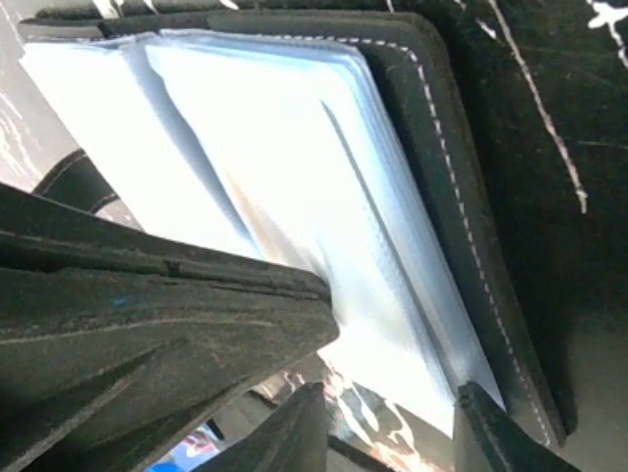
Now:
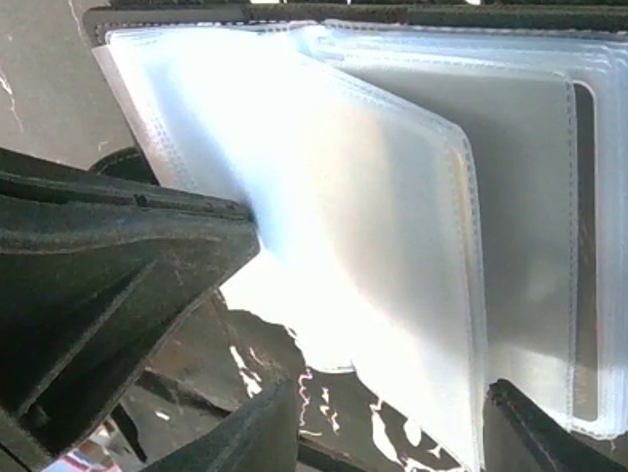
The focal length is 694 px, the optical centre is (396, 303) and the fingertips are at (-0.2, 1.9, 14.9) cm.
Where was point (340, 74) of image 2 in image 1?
[172, 94]
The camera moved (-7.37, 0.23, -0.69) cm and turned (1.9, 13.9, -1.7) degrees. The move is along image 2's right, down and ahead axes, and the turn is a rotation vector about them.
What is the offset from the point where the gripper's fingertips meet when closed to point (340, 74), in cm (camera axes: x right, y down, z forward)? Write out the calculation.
In image 1: (172, 94)
Lens distortion: small
With the camera's turn undone = (172, 94) rotated by (-1.9, -13.9, 1.7) degrees = (-23, 86)
Parallax in x = -23 - 340 = -363 px
Pixels from centre = -23 - 396 = -419 px
Depth = (focal length * move right - pixels from centre * move ahead) / parallax = (694 * (-7.37) - (-419) * (-0.69)) / (-363) = (-5114.78 - 289.11) / (-363) = -5403.89 / (-363) = 14.9 cm
Right of the camera = (x - centre x) * depth / focal length = (340 - 396) * 14.9 / 694 = -1.2 cm
Down from the camera = (y - centre y) * depth / focal length = (74 - 303) * 14.9 / 694 = -4.9 cm
Offset = (right, down, depth) - fingertips = (-1.2, -4.9, 14.9) - (-0.2, 1.9, 14.9) = (-1.0, -6.8, 0.0) cm
Is that point where the fingertips would close? no
